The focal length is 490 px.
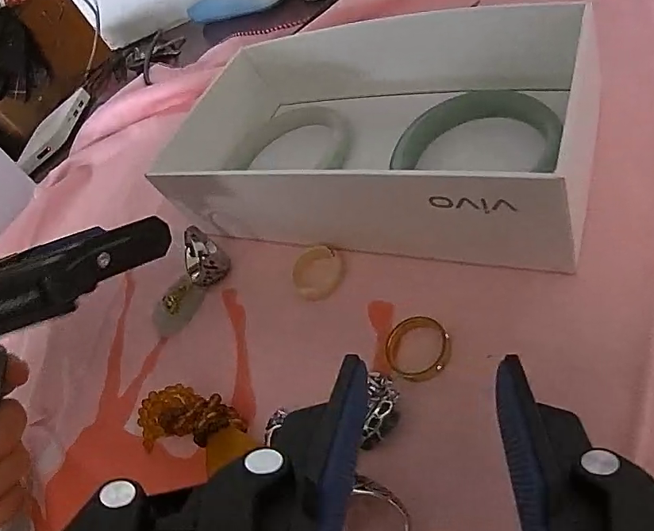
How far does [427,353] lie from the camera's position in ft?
0.506

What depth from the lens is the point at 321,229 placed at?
18.9 centimetres

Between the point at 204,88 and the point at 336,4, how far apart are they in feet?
0.393

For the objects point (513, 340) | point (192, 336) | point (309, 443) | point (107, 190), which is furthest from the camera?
point (107, 190)

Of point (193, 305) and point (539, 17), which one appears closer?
point (539, 17)

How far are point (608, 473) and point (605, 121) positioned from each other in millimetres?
153

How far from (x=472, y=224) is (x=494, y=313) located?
0.100 feet

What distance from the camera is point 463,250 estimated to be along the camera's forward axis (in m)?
0.157

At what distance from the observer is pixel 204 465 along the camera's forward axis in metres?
0.174

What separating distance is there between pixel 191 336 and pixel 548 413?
0.549 ft

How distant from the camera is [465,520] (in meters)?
0.120

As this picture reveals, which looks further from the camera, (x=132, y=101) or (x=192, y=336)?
(x=132, y=101)

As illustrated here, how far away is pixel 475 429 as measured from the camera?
13.3 cm

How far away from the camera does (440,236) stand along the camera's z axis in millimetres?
156

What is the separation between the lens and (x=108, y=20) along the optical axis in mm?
606

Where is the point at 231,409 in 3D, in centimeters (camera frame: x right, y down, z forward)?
(-3.7, 5.3, 17.4)

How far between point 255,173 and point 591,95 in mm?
125

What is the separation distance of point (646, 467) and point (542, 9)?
0.541ft

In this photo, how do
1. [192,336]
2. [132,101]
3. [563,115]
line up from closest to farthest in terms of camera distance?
[563,115], [192,336], [132,101]

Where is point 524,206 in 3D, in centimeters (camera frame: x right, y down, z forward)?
(5.3, -1.6, 12.5)

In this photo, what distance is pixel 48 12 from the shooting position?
1.690m

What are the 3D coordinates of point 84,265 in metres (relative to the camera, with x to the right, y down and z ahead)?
(-0.096, 0.001, 0.176)

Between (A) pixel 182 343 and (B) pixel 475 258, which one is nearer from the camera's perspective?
(B) pixel 475 258
